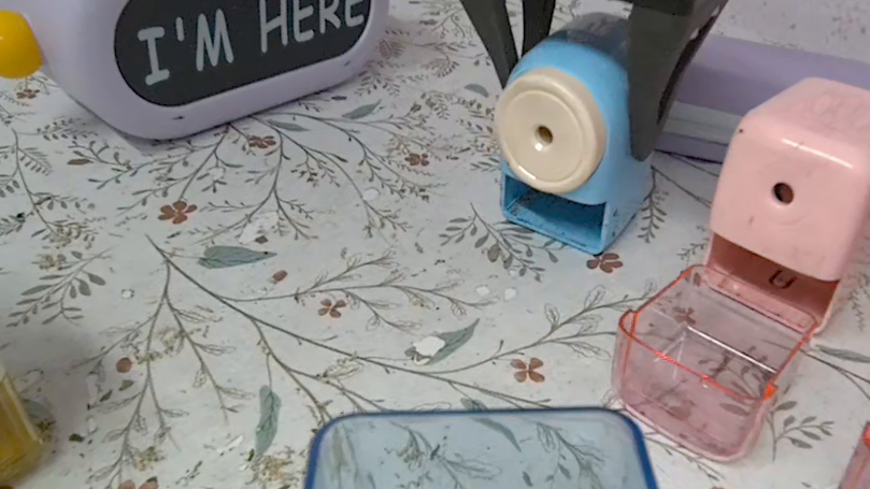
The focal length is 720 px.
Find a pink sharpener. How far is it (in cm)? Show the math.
Position in the image: (817, 158)
Opposite edges: (658, 430), (862, 89)
Apparent span = √((862 - 658)² + (430 - 89)²) = 397 px
True span ≈ 14.7 cm
Depth = focal length · true span / apparent span = 720 · 14.7 / 397 = 26.7 cm
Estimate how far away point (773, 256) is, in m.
0.276
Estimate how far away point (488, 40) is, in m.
0.304
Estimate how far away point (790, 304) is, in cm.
30.3
